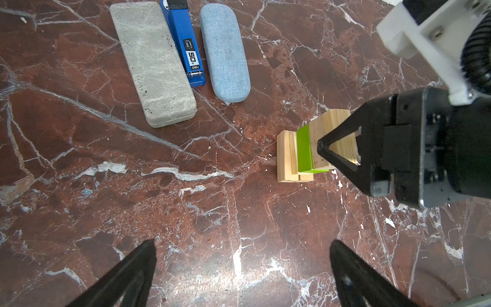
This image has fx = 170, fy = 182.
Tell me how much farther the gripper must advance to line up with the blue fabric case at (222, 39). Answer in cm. approximately 25 cm
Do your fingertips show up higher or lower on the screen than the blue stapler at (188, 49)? lower
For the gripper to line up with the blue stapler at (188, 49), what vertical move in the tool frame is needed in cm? up: 10 cm
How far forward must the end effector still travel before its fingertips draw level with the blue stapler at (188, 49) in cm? approximately 22 cm
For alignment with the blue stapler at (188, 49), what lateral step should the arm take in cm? left: 8 cm
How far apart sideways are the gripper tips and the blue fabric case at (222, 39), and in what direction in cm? left: 3 cm
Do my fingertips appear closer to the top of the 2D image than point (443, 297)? yes
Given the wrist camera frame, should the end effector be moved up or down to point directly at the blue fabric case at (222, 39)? up
